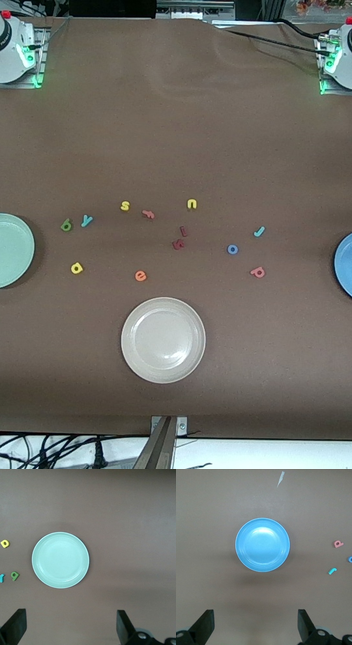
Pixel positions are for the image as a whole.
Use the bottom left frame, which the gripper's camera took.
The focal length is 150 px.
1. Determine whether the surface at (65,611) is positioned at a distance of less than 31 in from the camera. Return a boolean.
true
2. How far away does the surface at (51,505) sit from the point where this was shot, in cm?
The depth is 52.8 cm.
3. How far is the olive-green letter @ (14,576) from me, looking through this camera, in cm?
It's about 55.5 cm away.
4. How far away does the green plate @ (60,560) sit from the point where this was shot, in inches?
Its depth is about 21.8 in.
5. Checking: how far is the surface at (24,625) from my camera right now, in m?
Around 0.142 m.
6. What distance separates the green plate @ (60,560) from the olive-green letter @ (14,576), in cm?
About 17.9 cm, straight-line.
